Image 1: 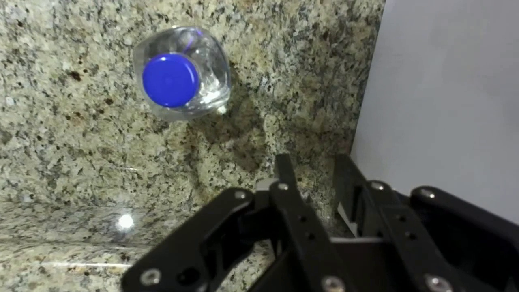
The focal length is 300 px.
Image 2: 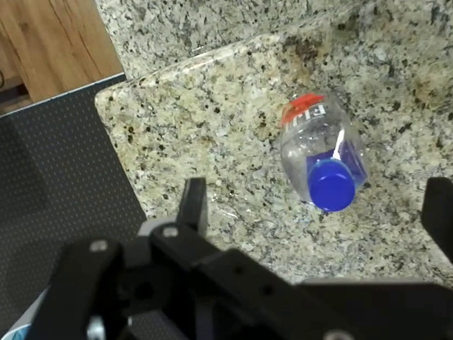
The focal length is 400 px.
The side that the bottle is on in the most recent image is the right.
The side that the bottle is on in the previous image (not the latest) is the left.
